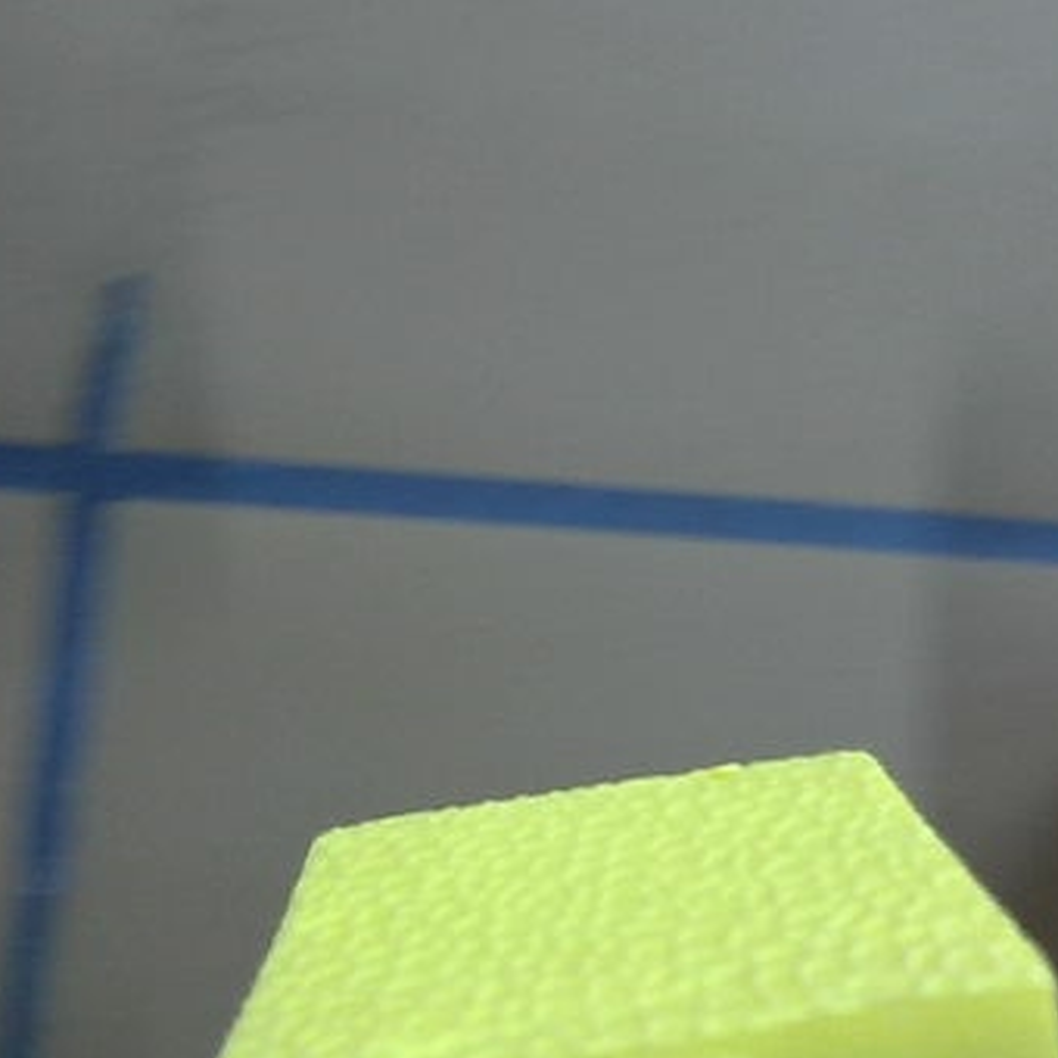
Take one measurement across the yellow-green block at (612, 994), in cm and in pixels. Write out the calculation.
True span ≈ 5.9 cm
Edge pixels: (253, 994), (1056, 994)
Apparent span = 1056 - 253 = 803 px
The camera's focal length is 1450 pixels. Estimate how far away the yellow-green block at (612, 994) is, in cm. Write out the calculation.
Depth = focal length · true span / apparent span = 1450 · 5.9 / 803 = 10.7 cm
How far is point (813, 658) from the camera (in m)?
0.346
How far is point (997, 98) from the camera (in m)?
0.360
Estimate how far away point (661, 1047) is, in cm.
9.9
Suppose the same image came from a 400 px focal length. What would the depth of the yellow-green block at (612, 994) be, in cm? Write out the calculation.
Depth = focal length · true span / apparent span = 400 · 5.9 / 803 = 2.9 cm
